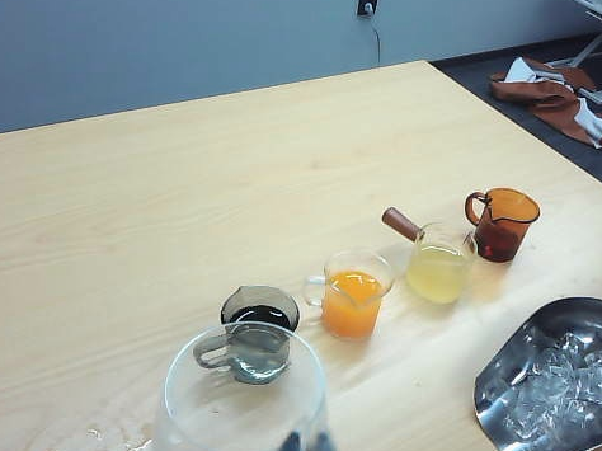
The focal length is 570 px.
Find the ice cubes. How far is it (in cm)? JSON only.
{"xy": [561, 383], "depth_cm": 47.2}
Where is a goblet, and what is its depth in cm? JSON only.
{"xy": [240, 428], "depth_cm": 43.3}
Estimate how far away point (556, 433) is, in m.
0.446
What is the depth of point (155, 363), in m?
0.463
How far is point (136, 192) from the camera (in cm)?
61.4
